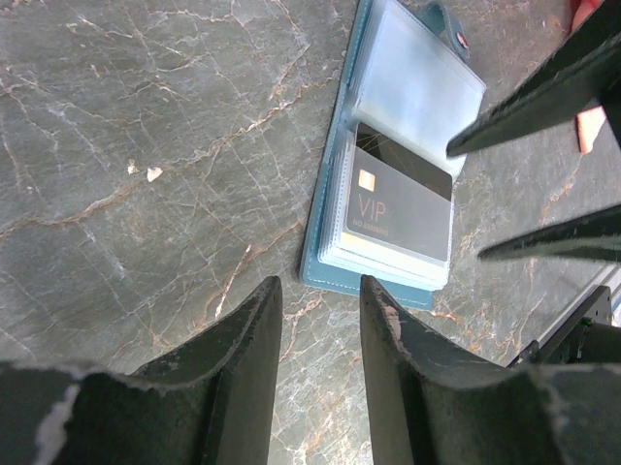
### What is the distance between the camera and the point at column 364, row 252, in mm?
199 millimetres

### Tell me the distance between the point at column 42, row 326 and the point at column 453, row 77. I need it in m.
0.230 metres

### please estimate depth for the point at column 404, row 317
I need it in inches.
4.1 inches

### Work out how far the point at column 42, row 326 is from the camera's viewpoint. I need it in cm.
13.5 centimetres

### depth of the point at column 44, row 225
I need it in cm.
13.4 centimetres

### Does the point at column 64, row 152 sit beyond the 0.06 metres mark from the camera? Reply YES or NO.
YES

